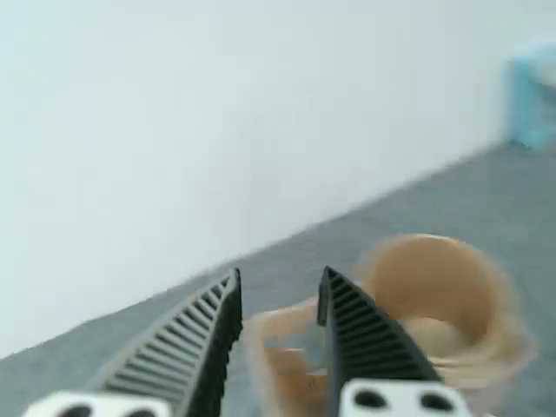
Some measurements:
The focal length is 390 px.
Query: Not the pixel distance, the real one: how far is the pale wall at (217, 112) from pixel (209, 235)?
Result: Roughly 0.154 m in a straight line.
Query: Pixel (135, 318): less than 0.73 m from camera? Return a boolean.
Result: true
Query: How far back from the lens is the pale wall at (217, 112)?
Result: Roughly 0.411 m from the viewpoint.
